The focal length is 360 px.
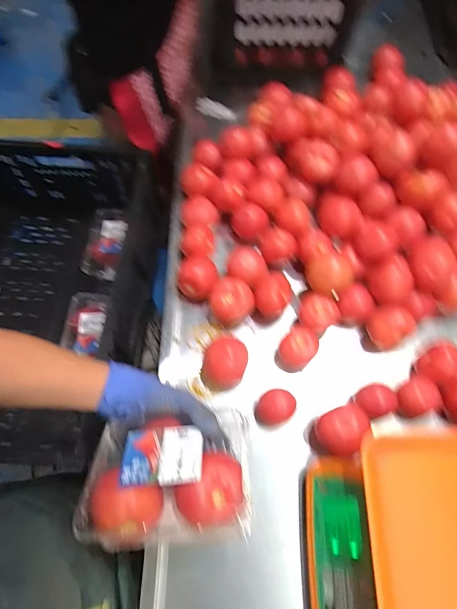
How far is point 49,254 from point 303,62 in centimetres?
73.5

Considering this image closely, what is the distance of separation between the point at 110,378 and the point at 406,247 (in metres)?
0.485

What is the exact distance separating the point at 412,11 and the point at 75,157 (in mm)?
933

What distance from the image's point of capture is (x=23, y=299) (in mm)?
821

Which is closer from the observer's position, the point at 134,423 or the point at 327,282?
the point at 134,423

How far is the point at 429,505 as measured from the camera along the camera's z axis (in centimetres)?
42.7

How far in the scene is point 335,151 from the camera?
2.078 ft

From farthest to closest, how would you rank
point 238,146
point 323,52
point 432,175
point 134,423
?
point 323,52 → point 238,146 → point 432,175 → point 134,423

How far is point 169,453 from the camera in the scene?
0.373 meters

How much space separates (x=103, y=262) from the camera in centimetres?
80.1

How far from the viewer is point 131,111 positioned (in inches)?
32.94

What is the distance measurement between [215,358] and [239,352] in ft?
0.124

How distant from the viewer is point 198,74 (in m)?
0.820

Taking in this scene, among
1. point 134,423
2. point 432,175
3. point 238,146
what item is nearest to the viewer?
point 134,423

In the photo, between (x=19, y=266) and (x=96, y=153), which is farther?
(x=19, y=266)

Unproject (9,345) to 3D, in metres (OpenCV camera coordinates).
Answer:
(-0.225, 0.042, 0.375)

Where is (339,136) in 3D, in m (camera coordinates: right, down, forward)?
(0.193, -0.292, 0.623)

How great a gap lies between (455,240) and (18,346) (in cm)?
65.1

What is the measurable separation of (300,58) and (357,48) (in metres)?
0.281

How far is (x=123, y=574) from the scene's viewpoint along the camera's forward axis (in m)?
0.455

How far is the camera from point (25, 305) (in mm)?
817

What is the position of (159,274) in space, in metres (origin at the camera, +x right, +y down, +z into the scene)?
(-0.126, -0.055, 0.665)

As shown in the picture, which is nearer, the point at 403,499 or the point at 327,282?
the point at 403,499
